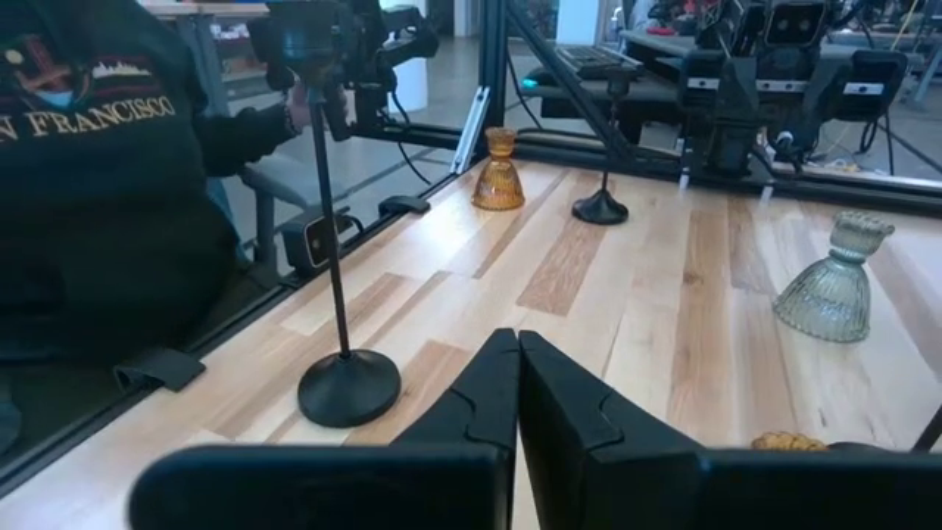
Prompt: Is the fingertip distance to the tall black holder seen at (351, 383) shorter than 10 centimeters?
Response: No.

